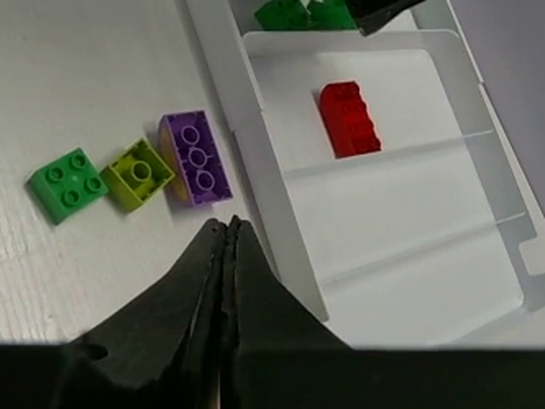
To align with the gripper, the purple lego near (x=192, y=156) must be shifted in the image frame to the right.
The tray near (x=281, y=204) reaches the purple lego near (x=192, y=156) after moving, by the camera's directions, 5.9 cm to the left, 3.2 cm up and 0.7 cm back.
